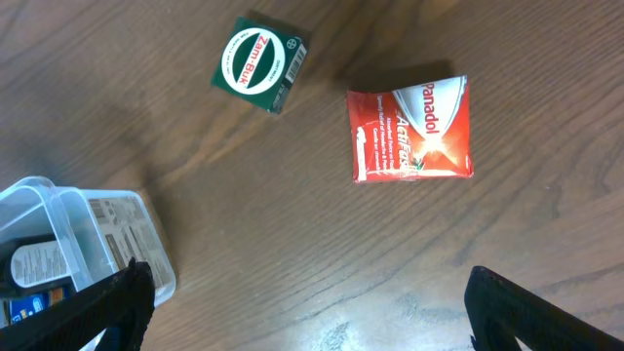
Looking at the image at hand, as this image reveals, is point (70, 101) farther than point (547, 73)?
Yes

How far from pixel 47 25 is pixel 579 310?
56.3 centimetres

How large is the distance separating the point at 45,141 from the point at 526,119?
46.4 cm

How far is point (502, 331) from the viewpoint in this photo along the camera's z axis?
0.08 metres

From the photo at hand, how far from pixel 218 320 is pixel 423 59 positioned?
11.37 inches

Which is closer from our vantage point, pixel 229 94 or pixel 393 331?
pixel 393 331

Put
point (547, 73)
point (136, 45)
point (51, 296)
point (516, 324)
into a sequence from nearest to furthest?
point (516, 324) → point (547, 73) → point (51, 296) → point (136, 45)

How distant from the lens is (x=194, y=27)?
30.3cm

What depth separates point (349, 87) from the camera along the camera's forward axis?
0.27m

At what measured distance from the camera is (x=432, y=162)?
21.9cm

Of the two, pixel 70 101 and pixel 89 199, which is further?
pixel 70 101

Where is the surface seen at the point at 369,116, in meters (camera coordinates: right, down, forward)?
(0.043, -0.041, 0.228)

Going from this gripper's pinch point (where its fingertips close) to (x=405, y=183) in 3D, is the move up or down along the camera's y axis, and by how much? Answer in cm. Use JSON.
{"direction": "up", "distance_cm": 2.7}

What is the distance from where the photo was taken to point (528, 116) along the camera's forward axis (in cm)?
23.5

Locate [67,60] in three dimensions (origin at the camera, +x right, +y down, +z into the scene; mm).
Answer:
(-261, -122, 338)

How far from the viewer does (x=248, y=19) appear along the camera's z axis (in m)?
0.26

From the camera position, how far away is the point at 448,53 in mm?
249

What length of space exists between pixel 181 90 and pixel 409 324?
290 mm

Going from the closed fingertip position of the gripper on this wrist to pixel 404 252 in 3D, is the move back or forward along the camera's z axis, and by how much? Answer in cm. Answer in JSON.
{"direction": "forward", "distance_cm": 15.8}

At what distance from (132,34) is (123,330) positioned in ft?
1.07

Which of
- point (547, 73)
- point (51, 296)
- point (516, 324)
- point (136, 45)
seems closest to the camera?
point (516, 324)

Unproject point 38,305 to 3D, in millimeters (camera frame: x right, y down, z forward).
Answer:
(-229, 111, 265)

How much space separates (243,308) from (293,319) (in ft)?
0.16

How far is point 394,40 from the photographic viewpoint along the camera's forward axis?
0.851 feet

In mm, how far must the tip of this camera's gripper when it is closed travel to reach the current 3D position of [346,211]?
173

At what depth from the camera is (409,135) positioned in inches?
8.71

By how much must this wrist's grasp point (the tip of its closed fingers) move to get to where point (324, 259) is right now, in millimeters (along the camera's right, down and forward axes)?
(13, 38, 173)
